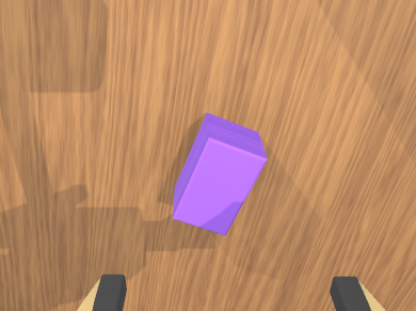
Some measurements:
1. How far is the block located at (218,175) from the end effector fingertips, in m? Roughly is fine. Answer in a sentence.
The Euclidean distance from the gripper fingertips to the block located at (218,175) is 0.09 metres.
